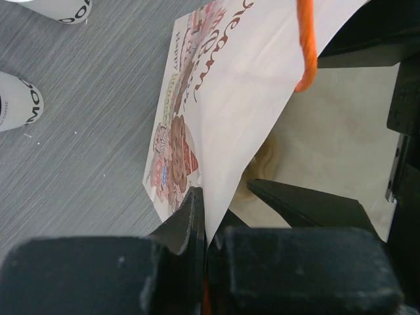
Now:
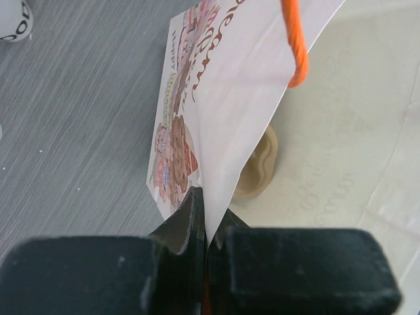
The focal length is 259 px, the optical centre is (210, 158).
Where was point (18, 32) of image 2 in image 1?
[76, 16]
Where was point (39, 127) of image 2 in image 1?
[78, 109]
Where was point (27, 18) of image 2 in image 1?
[88, 3]
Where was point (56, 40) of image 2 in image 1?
[109, 28]
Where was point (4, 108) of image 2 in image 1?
[50, 86]
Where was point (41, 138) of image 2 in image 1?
[78, 120]
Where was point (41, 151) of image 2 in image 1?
[75, 132]
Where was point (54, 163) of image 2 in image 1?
[86, 146]
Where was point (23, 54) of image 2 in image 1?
[77, 37]
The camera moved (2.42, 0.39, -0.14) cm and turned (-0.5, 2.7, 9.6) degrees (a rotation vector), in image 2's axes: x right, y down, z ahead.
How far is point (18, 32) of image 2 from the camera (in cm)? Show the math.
In image 1: (76, 16)
Lens distortion: small
Without the rotation = (76, 16) rotated by (0.5, -2.7, -9.6) degrees = (37, 35)
Disparity in x = 37 - 18 = 19 px
Pixels from centre = 37 - 210 = -173 px
Depth = (focal length * move right - pixels from centre * move ahead) / disparity = (259 * 2.42 - (-173) * (-0.14)) / 19 = (626.78 - 24.22) / 19 = 602.56 / 19 = 31.7 cm
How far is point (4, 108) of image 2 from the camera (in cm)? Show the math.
In image 1: (50, 86)
Lens distortion: small
Without the rotation = (50, 86) rotated by (0.5, -2.7, -9.6) degrees = (22, 111)
Disparity in x = 22 - 4 = 18 px
Pixels from centre = 22 - 210 = -188 px
Depth = (focal length * move right - pixels from centre * move ahead) / disparity = (259 * 2.42 - (-188) * (-0.14)) / 18 = (626.78 - 26.32) / 18 = 600.46 / 18 = 33.4 cm
